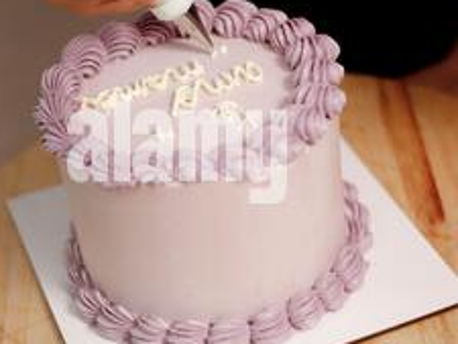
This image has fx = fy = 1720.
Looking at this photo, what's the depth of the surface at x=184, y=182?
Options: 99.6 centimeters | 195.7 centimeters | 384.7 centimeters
99.6 centimeters

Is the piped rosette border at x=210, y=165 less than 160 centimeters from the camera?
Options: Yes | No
Yes

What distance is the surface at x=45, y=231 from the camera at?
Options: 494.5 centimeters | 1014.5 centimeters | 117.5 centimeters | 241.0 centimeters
117.5 centimeters

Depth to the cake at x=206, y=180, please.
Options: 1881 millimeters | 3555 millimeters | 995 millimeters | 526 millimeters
995 millimeters

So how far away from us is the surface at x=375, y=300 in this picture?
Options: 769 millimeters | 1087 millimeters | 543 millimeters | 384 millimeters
1087 millimeters

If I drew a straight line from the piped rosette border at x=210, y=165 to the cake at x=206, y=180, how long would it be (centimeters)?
0.9 centimeters

